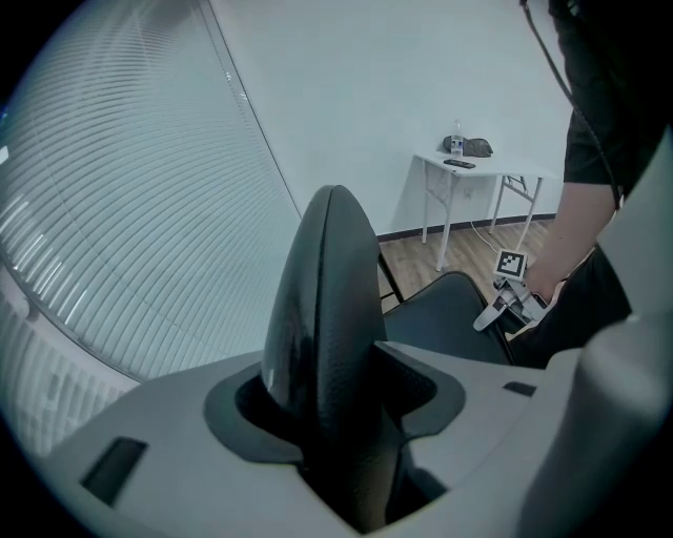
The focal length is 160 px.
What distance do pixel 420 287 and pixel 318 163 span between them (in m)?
1.184

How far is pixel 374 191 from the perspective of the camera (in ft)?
3.898

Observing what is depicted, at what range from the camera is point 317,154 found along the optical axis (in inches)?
39.42

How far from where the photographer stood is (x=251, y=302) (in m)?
0.572

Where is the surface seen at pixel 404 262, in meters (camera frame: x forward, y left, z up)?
(1.299, -0.580, 0.050)

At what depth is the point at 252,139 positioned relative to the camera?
2.237 feet

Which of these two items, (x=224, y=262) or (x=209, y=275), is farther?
(x=224, y=262)

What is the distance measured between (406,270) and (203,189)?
4.393ft

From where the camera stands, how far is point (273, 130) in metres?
0.860

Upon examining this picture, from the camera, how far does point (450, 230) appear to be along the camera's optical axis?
4.609ft

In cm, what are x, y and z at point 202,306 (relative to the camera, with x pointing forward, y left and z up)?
(38.4, 39.9, -11.5)

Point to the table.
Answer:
[478, 167]

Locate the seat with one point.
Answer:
[447, 315]

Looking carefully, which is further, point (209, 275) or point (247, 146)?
point (247, 146)

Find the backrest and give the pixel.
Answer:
[326,315]

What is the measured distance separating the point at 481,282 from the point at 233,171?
5.576 ft

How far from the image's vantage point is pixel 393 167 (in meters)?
1.051

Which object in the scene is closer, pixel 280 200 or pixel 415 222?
pixel 280 200

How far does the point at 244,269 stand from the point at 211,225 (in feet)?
0.670

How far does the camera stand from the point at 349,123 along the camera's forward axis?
2.791 feet
